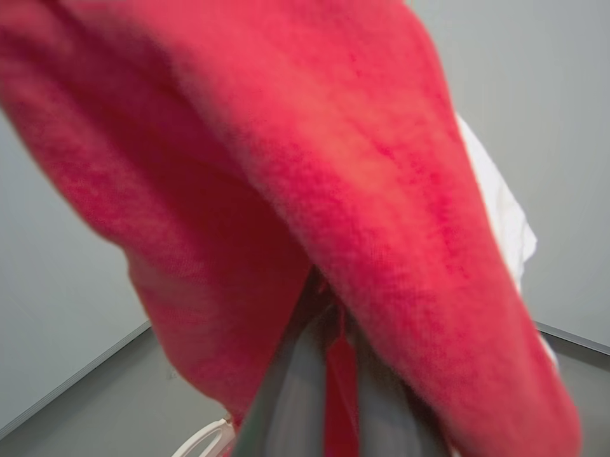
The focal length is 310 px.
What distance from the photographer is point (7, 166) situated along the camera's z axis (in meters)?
0.404

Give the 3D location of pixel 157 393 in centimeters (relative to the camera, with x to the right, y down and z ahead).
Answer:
(-27.8, 31.3, 60.5)

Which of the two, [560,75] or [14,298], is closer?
[560,75]

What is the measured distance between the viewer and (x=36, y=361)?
495 millimetres

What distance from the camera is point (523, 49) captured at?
409 mm

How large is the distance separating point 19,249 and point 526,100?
2.484 ft

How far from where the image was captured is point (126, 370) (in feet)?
2.127

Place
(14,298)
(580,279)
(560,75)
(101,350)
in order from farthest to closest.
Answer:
(101,350) → (580,279) → (14,298) → (560,75)

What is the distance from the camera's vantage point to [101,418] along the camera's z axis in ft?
1.865

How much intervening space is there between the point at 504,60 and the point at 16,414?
36.05 inches

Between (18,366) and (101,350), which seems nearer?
(18,366)

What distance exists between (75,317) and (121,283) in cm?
8.3

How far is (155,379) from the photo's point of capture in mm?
630

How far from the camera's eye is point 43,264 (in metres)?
0.470

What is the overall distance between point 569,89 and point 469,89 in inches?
5.34

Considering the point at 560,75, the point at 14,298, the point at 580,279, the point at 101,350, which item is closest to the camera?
the point at 560,75

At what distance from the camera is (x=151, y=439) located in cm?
53.5

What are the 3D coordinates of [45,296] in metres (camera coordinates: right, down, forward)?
(-0.389, 0.102, 0.484)

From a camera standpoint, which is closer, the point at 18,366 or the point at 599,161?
the point at 599,161

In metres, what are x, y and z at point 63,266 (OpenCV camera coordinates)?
(-0.368, 0.059, 0.494)

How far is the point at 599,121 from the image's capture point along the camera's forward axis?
0.397 meters

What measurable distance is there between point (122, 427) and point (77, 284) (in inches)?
10.37

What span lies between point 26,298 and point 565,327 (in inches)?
36.13
